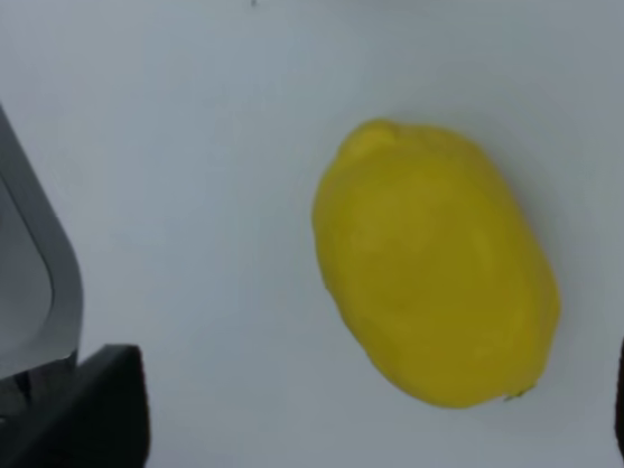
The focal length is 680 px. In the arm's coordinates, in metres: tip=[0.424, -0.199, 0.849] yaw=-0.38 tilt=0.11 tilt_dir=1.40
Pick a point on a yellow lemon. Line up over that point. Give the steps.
Yellow lemon: at (437, 267)
Where the gripper would land: (368, 247)
Error right in the image ≈ 0.018 m
Error up in the image ≈ -0.006 m
Image right, in the arm's axes = (cos(yaw), sin(yaw)) = (cos(-0.38), sin(-0.38)) = (0.929, -0.371)
Image up, in the arm's axes = (-sin(yaw), cos(yaw)) = (0.371, 0.929)
Move = error right × image right + error up × image up = 0.018 × (0.929, -0.371) + (-0.006) × (0.371, 0.929) = (0.014, -0.012) m
Goal = tip + move = (0.424, -0.199) + (0.014, -0.012) = (0.438, -0.211) m
Length of the move = √(0.014² + (-0.012)²) = 0.018 m
Lined up before the move (within 0.02 m)? 0.018 < 0.02, so yes
